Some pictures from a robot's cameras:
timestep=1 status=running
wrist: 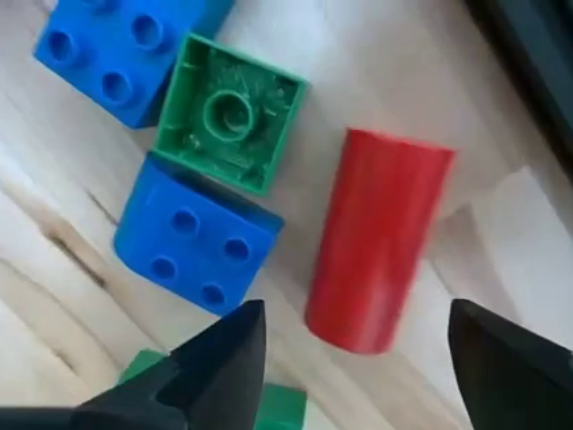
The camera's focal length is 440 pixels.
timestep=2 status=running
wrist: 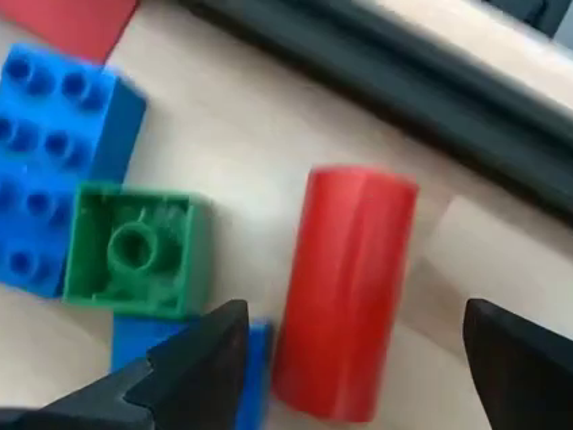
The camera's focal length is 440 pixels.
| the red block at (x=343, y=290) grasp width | 2.8 cm. |
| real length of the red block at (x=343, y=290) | 6.3 cm. |
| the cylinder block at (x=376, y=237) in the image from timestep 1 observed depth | 11.3 cm. |
